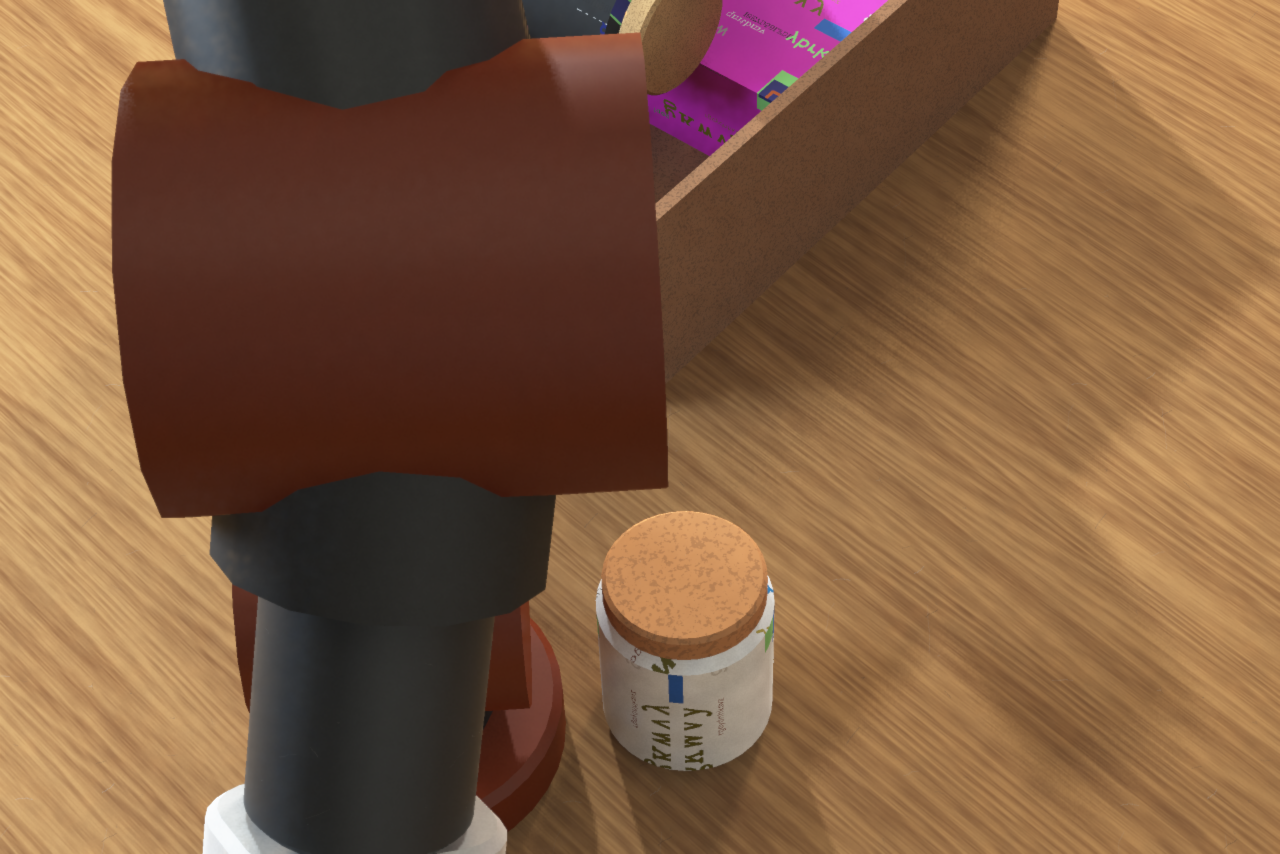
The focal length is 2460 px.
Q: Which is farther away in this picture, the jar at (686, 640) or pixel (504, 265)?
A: the jar at (686, 640)
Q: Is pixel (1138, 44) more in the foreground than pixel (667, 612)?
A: no
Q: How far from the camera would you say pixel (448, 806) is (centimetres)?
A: around 60cm
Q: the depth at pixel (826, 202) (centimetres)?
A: around 131cm
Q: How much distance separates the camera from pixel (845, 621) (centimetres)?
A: around 116cm
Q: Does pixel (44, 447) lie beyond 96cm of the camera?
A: yes
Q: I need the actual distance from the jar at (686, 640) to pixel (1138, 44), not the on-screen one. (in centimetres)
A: around 56cm
